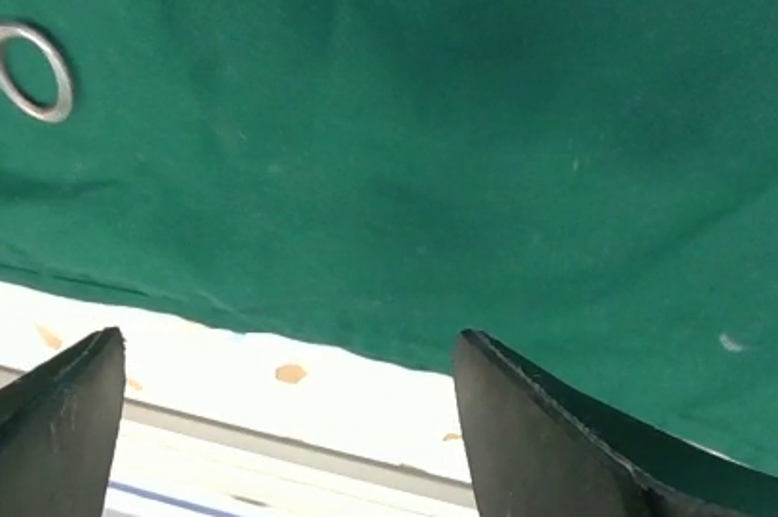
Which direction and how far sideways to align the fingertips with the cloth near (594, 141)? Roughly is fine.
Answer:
right: 0.07 m
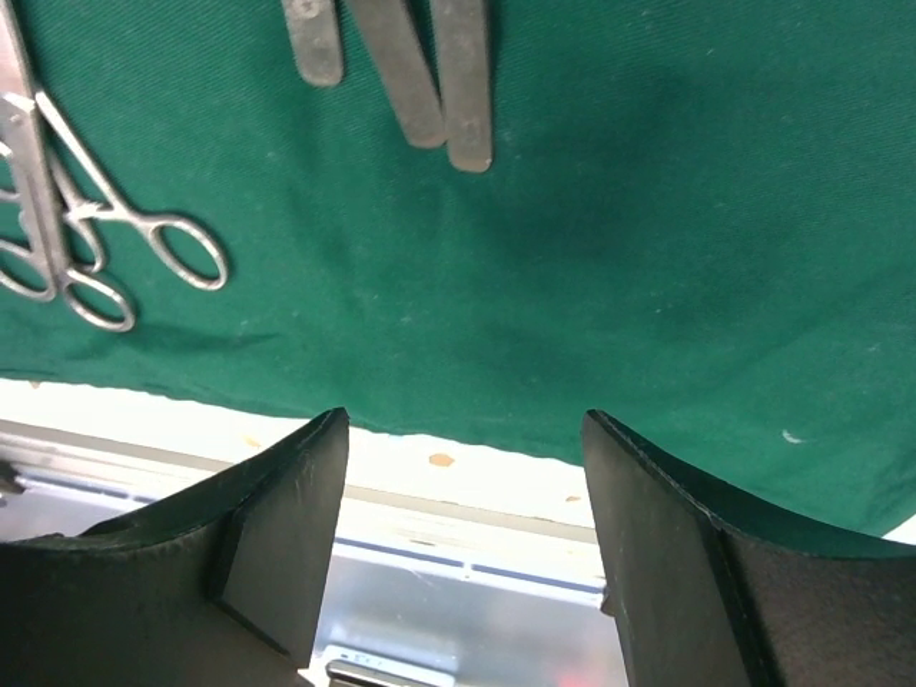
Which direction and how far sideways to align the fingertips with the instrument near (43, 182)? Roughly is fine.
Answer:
left: 0.12 m
